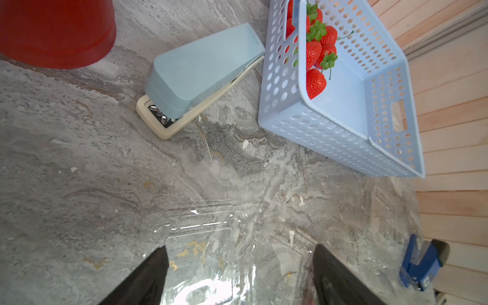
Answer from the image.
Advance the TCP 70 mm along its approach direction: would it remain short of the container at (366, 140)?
yes
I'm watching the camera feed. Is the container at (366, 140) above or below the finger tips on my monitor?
above
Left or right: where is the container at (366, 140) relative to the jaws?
right
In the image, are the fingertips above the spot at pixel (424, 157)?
no
